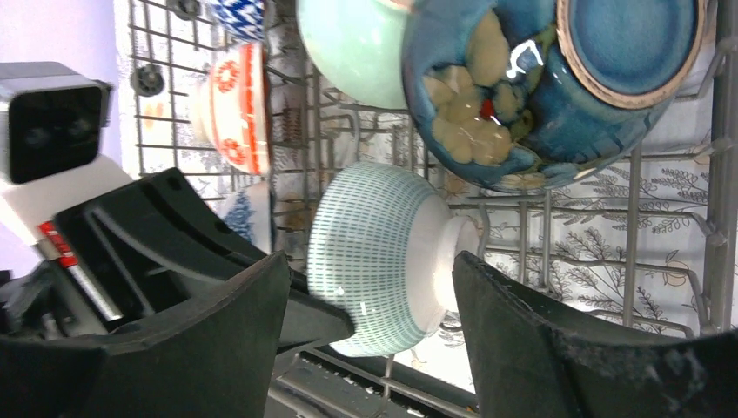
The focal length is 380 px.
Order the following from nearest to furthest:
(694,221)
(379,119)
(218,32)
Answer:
(694,221) < (379,119) < (218,32)

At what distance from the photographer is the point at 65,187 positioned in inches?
6.46

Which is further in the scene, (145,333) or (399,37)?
(399,37)

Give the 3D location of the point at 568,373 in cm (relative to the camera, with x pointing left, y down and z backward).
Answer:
(-3.3, 2.7, -6.2)

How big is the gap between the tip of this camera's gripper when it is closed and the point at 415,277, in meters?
0.031

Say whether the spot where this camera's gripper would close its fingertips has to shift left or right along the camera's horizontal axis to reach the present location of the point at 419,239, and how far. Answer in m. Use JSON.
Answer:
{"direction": "right", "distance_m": 0.022}

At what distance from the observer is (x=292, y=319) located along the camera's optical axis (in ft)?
0.561

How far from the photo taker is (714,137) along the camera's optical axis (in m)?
0.182

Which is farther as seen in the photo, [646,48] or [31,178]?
[31,178]

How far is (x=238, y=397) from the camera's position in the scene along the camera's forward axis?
0.312 feet

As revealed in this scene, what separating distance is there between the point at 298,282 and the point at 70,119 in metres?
0.121

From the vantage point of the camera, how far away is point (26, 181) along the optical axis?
0.153 m

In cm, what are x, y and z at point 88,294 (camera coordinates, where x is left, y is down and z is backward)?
(12.1, 3.5, -15.8)

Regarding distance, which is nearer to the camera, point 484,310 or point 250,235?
point 484,310

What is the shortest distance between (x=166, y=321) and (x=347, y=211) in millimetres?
103

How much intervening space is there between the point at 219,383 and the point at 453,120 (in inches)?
4.83

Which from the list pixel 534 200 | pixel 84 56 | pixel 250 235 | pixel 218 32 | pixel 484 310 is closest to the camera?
pixel 484 310

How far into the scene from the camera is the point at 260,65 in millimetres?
275

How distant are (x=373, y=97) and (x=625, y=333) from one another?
0.192 metres

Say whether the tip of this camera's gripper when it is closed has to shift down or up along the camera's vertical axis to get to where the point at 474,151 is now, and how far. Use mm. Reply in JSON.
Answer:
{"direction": "up", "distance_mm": 44}

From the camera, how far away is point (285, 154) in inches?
15.03

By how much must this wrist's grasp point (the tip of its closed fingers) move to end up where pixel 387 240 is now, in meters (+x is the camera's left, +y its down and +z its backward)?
(-0.008, -0.006, -0.019)

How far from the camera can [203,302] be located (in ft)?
0.306

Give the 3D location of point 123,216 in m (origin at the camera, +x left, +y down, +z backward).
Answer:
(0.105, 0.001, -0.158)

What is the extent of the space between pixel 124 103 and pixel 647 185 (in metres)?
0.749

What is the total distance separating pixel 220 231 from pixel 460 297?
122 millimetres

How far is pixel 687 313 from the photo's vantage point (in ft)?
0.636
